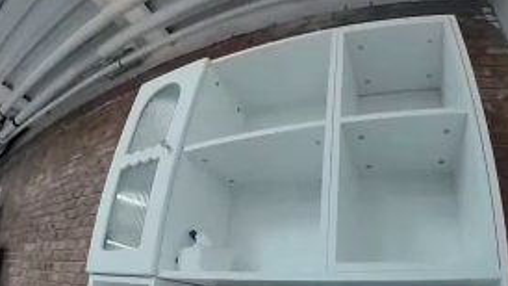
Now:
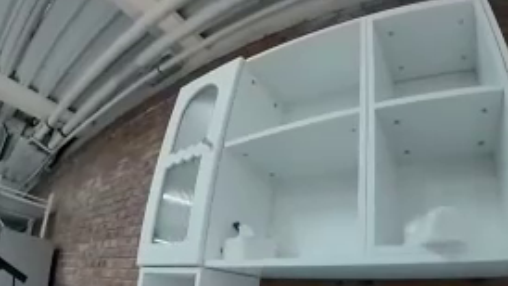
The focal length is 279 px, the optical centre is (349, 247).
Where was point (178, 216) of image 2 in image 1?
[132, 221]
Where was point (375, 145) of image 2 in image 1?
[339, 160]
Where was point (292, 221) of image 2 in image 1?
[249, 231]
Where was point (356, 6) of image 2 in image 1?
[327, 15]
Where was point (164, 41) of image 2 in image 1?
[128, 33]
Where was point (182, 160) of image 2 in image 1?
[138, 162]
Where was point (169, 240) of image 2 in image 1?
[122, 246]
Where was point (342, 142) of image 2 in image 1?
[305, 153]
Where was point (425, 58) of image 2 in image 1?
[392, 75]
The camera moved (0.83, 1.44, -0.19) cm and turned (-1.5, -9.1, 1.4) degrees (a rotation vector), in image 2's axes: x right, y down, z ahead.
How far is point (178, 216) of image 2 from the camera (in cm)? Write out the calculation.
Same point in image 1: (132, 221)
Lens distortion: too large to triangulate
Depth by eye: about 67.2 cm
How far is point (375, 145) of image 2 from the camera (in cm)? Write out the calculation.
Same point in image 1: (339, 160)
Lens distortion: small
Without the rotation = (339, 160) rotated by (1.5, 9.1, -1.4) degrees = (381, 151)
Disparity in x = 381 - 375 = 6 px, too small to triangulate
Depth by eye: about 51.4 cm
